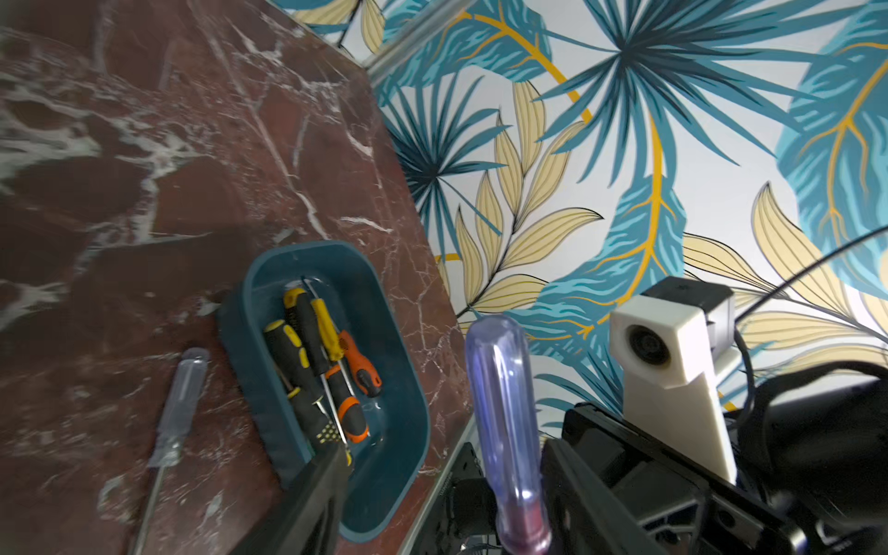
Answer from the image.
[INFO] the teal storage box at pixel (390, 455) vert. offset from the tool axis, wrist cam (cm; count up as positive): -25
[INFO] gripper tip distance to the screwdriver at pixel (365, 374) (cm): 29
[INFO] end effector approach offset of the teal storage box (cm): 17
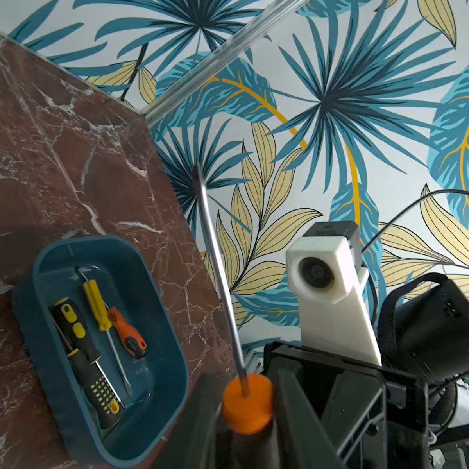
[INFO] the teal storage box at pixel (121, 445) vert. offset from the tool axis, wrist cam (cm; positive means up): -26
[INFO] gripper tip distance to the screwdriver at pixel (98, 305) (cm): 34
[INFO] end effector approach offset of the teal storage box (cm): 11
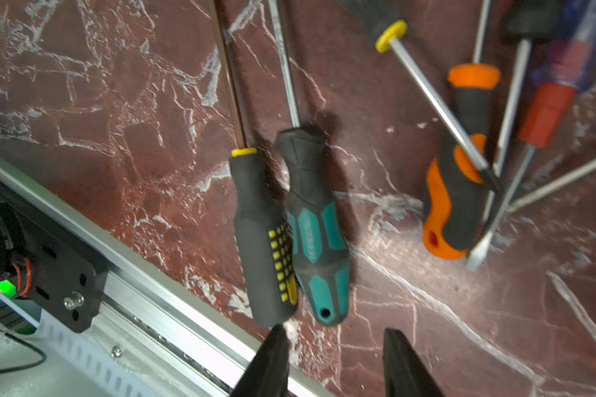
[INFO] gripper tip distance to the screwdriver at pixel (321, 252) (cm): 5
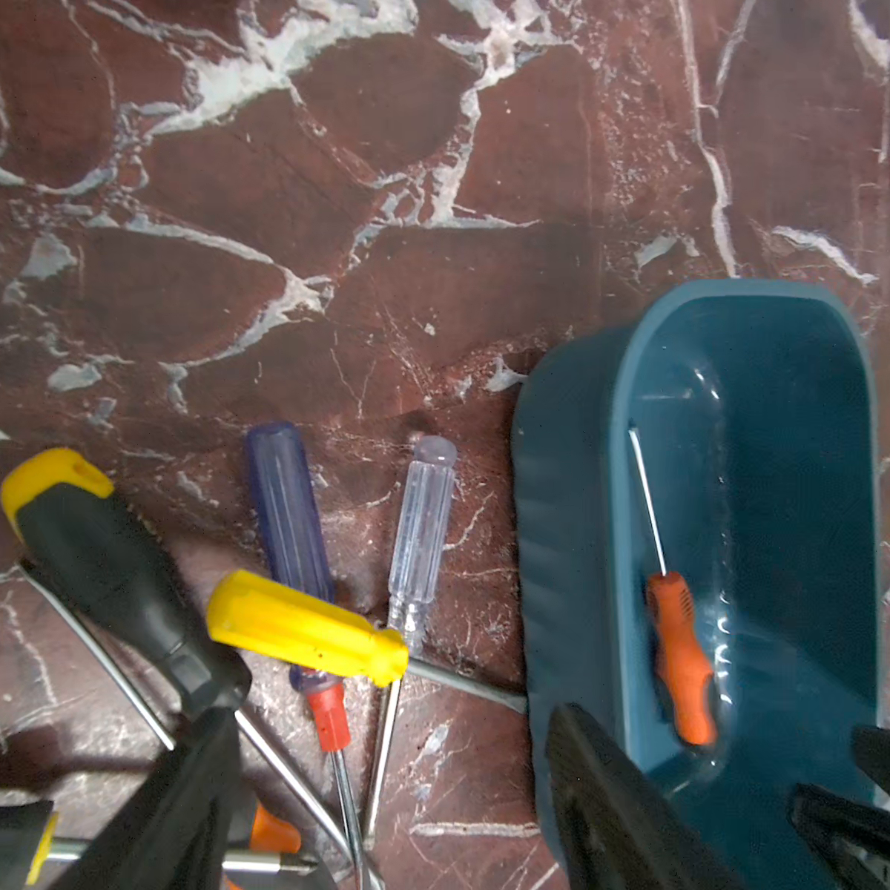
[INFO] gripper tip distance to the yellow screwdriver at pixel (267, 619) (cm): 5
